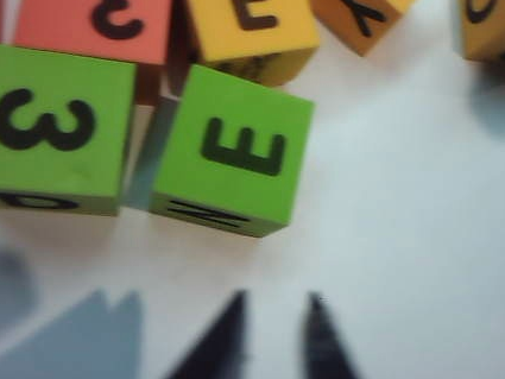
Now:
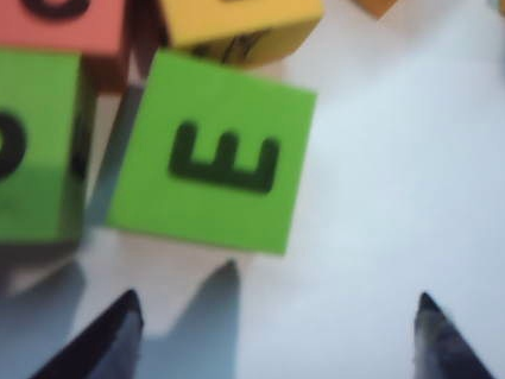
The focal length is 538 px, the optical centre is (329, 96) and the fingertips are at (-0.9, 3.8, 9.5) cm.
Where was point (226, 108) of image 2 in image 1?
[244, 109]
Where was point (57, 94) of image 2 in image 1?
[118, 91]
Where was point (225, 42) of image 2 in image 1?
[243, 61]
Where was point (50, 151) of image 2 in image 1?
[112, 132]
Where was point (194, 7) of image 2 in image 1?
[220, 34]
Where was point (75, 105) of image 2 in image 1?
[131, 100]
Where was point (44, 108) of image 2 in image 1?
[108, 101]
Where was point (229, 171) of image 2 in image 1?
[247, 156]
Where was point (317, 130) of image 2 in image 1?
[316, 136]
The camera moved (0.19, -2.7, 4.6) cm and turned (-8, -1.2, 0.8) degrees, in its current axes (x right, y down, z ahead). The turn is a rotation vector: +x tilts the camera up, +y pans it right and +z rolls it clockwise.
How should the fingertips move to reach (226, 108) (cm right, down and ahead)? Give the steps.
Match in image 1: (244, 109)
Lens distortion: small
Corrected for the turn = (244, 109) rotated by (8, 1.2, -0.8) degrees = (255, 35)
Disparity in y = 35 − 108 = -73 px
Pixels from centre = 35 − 96 = -61 px
Depth = (focal length × move down − pixels from centre × move ahead) / disparity = (538 × (-2.7) − (-61) × 4.6) / (-73) = (-1452.6 − (-280.6)) / (-73) = -1172 / (-73) = 16.1 cm
Right of the camera = (x − centre x) × depth / focal length = (226 − 329) × 16.1 / 538 = -3.1 cm
Down from the camera = (y − centre y) × depth / focal length = (108 − 96) × 16.1 / 538 = 0.4 cm
Offset = (right, down, depth) − fingertips = (-3.1, 0.4, 16.1) − (-0.9, 3.8, 9.5) = (-2.2, -3.4, 6.6) cm
Between the fingers? no
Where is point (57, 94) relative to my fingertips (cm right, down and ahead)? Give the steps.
Match in image 1: (118, 91)
Lens distortion: small
Corrected for the turn = (118, 91) rotated by (8, 1.2, -0.8) degrees = (128, 19)
Disparity in y = 19 − 94 = -75 px
Pixels from centre = 19 − 96 = -77 px
Depth = (focal length × move down − pixels from centre × move ahead) / disparity = (538 × (-2.7) − (-77) × 4.6) / (-75) = (-1452.6 − (-354.2)) / (-75) = -1098.4 / (-75) = 14.6 cm
Right of the camera = (x − centre x) × depth / focal length = (57 − 329) × 14.6 / 538 = -7.4 cm
Down from the camera = (y − centre y) × depth / focal length = (94 − 96) × 14.6 / 538 = -0.1 cm
Offset = (right, down, depth) − fingertips = (-7.4, -0.1, 14.6) − (-0.9, 3.8, 9.5) = (-6.5, -3.9, 5.1) cm
Between the fingers? no
